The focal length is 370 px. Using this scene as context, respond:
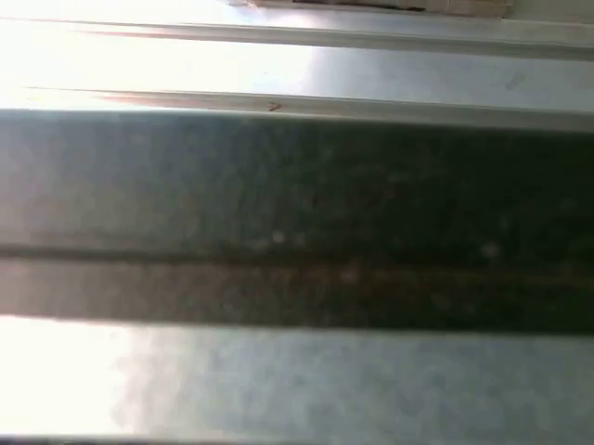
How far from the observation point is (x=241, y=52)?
0.206 metres

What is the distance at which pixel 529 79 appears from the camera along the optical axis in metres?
0.205

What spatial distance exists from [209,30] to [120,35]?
1.98 inches

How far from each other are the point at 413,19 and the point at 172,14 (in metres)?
0.137

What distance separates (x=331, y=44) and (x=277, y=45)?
31mm

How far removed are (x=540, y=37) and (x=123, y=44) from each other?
23.6 cm

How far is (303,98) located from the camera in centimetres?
20.4

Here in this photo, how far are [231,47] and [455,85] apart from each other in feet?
0.417

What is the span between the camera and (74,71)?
8.01 inches

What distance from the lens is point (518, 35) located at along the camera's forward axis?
207mm

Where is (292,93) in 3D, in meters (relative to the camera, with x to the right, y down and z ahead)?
(-0.001, -0.074, 0.204)

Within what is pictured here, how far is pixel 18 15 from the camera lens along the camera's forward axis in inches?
8.08

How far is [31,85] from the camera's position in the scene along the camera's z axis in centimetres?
20.2

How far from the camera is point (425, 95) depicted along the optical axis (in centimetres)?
20.4

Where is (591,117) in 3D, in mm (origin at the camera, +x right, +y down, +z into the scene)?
(166, -61, 204)

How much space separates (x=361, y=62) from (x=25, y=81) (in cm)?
18.7

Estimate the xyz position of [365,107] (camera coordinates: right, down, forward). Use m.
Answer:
(0.039, -0.066, 0.204)

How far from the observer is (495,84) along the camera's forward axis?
205mm
